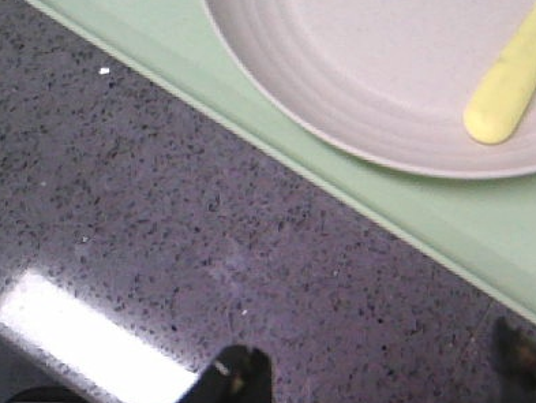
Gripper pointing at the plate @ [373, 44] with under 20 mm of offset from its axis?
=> No
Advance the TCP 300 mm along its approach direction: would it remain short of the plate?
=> No
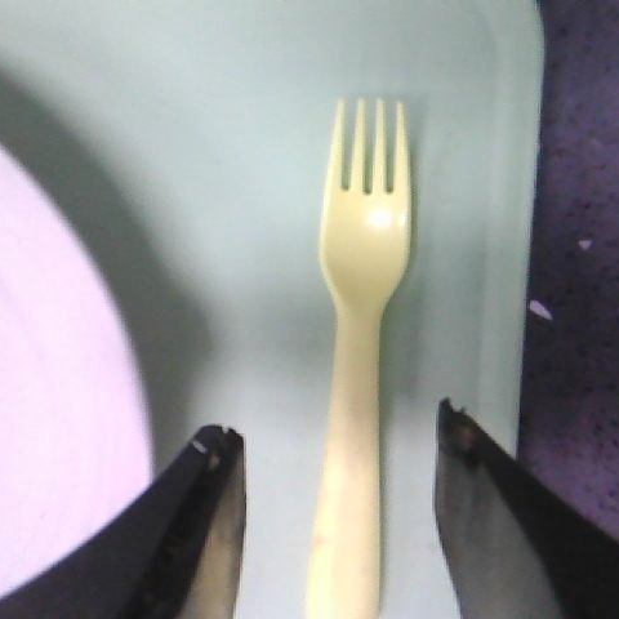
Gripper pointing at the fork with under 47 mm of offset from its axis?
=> Yes
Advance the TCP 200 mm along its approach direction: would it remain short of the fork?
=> No
